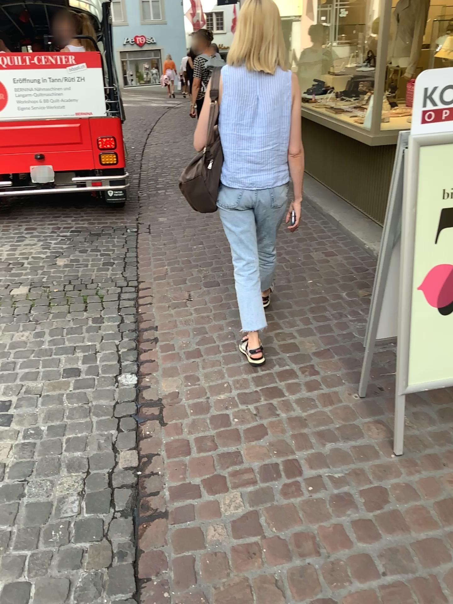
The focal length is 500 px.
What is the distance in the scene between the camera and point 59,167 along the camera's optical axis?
14.4 feet

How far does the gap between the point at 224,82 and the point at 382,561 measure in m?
1.86

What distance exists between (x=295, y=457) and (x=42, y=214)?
3.75m

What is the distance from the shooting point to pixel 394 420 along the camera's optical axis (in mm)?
1940

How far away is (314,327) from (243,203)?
89 centimetres

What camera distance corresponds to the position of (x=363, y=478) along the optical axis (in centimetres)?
185

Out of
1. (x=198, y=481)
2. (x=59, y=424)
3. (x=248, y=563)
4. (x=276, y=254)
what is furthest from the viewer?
(x=276, y=254)

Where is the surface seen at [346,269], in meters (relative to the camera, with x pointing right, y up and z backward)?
(0.84, 0.18, -3.48)

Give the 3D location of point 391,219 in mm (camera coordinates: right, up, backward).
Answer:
(586, 268, -1773)

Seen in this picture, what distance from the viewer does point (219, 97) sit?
6.93 feet

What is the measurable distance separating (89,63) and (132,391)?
2994 mm

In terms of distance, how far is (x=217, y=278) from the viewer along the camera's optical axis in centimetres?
351

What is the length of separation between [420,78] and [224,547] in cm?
164

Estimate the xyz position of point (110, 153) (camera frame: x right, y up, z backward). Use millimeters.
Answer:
(-1014, 1256, -4449)

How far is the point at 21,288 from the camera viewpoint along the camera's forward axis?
3.42 metres

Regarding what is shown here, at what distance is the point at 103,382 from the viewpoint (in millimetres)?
2471

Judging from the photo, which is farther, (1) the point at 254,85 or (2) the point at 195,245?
(2) the point at 195,245

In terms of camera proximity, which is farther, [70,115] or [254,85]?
[70,115]

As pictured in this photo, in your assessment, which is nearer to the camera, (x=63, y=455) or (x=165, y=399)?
(x=63, y=455)

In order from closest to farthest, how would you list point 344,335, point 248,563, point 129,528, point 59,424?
point 248,563 < point 129,528 < point 59,424 < point 344,335

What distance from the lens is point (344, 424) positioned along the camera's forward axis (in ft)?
6.93

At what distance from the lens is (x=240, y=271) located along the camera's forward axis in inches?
95.4

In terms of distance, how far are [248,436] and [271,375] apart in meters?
0.43
